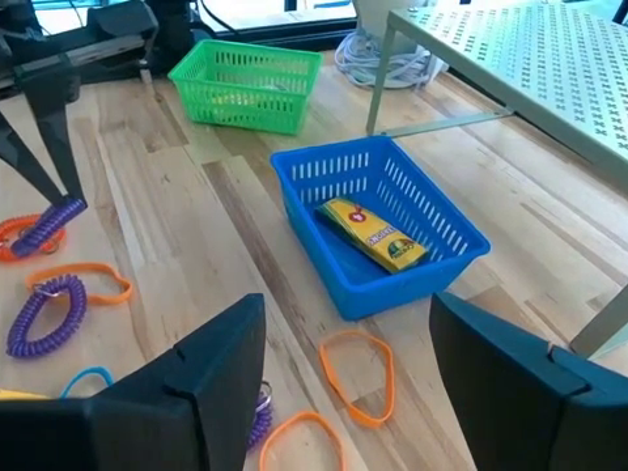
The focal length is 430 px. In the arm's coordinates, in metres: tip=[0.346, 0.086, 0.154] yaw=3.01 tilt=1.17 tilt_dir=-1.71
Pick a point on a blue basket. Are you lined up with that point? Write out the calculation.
Blue basket: at (361, 169)
Going straight down, the gripper lands: below the image
Offset right in the image ≈ 0.033 m
Offset up in the image ≈ 0.261 m
Image right, in the arm's axes = (cos(yaw), sin(yaw)) = (cos(3.01), sin(3.01)) = (-0.991, 0.131)
Image up, in the arm's axes = (-sin(yaw), cos(yaw)) = (-0.131, -0.991)
Move = offset right × image right + offset up × image up = 0.033 × (-0.991, 0.131) + 0.261 × (-0.131, -0.991) = (-0.067, -0.254) m
Target = tip + move = (0.346, 0.086) + (-0.067, -0.254) = (0.279, -0.168) m
Distance to move = √((-0.067)² + (-0.254)²) = 0.263 m
Lined up (within 0.02 m)? 0.263 ≥ 0.02, so no
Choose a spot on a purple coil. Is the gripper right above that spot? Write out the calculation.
Purple coil: at (24, 348)
Going straight down, the gripper lands: below the image
Offset right in the image ≈ -0.195 m
Offset up in the image ≈ 0.076 m
Image right, in the arm's axes = (cos(yaw), sin(yaw)) = (cos(3.01), sin(3.01)) = (-0.991, 0.131)
Image up, in the arm's axes = (-sin(yaw), cos(yaw)) = (-0.131, -0.991)
Move = offset right × image right + offset up × image up = -0.195 × (-0.991, 0.131) + 0.076 × (-0.131, -0.991) = (0.183, -0.101) m
Target = tip + move = (0.346, 0.086) + (0.183, -0.101) = (0.529, -0.015) m
Distance to move = √(0.183² + (-0.101)²) = 0.209 m
Lined up (within 0.02 m)? 0.209 ≥ 0.02, so no
